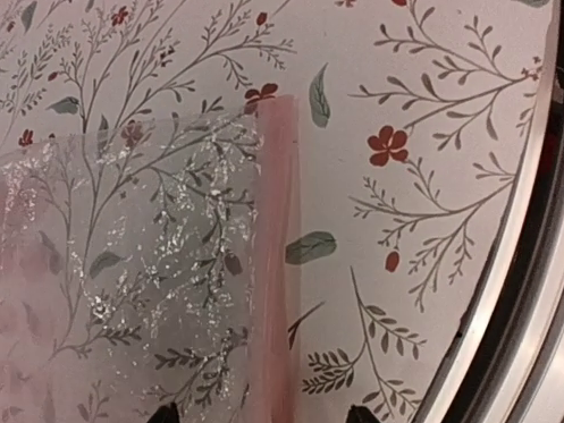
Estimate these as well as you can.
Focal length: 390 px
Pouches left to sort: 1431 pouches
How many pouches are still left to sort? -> There are 1431 pouches left to sort.
Tell me how far into the scene the spot at (x=491, y=404) sits, measured from the camera. -> Maybe 13.6 cm.
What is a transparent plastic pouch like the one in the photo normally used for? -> Holding and storing small items
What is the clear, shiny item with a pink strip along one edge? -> It looks like a clear plastic bag or pouch.
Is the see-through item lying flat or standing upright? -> Lying flat
